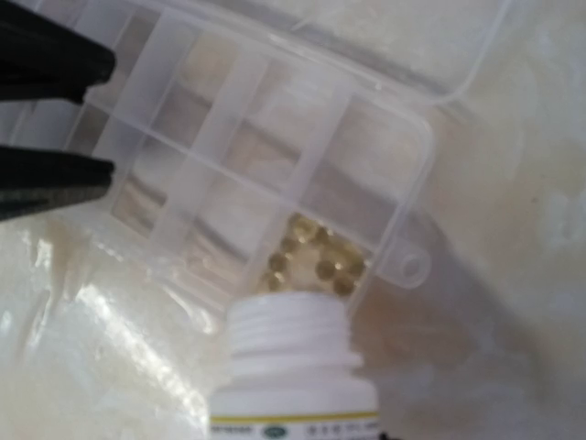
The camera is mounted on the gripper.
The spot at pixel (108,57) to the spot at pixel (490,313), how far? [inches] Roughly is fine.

5 in

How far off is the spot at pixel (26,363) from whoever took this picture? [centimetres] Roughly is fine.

14 cm

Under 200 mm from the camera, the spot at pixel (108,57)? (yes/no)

Yes

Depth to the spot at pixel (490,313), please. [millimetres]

114 mm

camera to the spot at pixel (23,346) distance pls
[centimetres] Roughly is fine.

14 cm

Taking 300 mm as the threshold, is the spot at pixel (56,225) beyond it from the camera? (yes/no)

No

